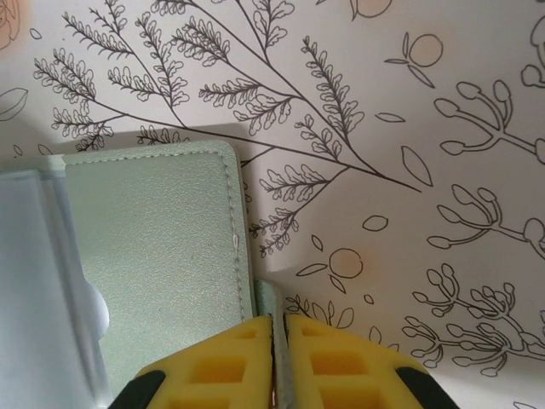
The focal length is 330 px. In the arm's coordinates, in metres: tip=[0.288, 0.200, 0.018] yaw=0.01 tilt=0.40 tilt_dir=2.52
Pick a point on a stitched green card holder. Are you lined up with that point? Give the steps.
Stitched green card holder: at (162, 239)
Where the gripper would land: (286, 318)
Error right in the picture ~ -0.036 m
Error up in the picture ~ 0.024 m
Picture right, in the arm's axes = (cos(yaw), sin(yaw)) = (cos(0.01), sin(0.01)) = (1.000, 0.010)
Picture up, in the arm's axes = (-sin(yaw), cos(yaw)) = (-0.010, 1.000)
Move = error right * picture right + error up * picture up = -0.036 * (1.000, 0.010) + 0.024 * (-0.010, 1.000) = (-0.036, 0.024) m
Target = tip + move = (0.288, 0.200) + (-0.036, 0.024) = (0.252, 0.224) m
Length of the move = sqrt((-0.036)**2 + 0.024**2) = 0.043 m
Lined up (within 0.02 m)? 0.043 >= 0.02, so no
